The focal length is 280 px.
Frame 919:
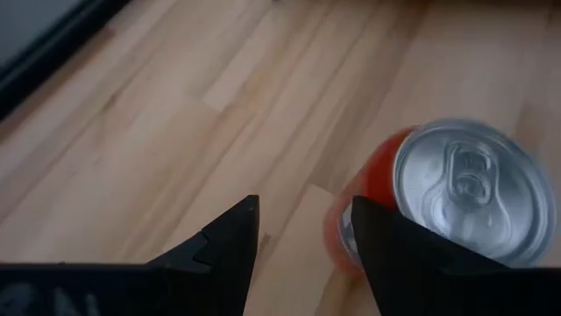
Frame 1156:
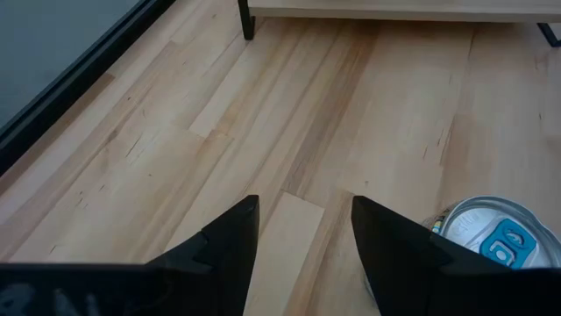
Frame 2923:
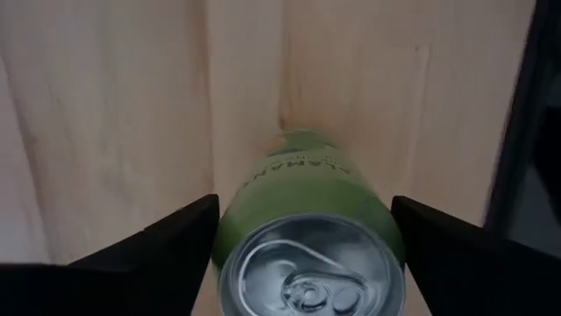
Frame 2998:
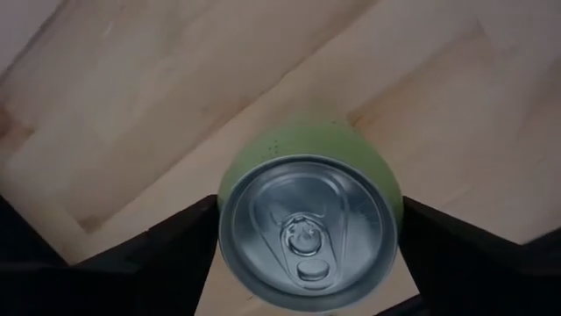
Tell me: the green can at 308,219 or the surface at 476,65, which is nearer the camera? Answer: green can at 308,219
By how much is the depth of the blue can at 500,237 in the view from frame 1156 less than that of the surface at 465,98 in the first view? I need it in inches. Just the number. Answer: 5.5
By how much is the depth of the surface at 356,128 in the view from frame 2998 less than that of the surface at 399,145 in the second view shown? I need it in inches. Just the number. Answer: 3.8
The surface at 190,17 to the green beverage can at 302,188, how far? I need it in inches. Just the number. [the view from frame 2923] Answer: 5.8
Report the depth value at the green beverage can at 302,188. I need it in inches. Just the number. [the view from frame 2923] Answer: 3.4
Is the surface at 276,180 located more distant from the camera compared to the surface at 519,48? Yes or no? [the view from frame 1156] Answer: no
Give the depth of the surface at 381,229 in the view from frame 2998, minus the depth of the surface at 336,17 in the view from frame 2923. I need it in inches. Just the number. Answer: -3.3
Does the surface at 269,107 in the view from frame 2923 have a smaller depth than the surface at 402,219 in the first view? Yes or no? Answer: no
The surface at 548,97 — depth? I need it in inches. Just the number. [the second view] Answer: 12.9
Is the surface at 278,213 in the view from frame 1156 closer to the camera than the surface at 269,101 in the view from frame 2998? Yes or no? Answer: no
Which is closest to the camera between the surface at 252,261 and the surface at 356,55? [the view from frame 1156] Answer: surface at 252,261
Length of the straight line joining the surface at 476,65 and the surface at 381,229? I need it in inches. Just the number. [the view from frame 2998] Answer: 6.0
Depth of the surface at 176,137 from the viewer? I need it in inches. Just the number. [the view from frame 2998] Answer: 8.4
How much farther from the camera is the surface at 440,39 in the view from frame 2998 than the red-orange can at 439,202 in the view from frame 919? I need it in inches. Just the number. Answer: 3.4
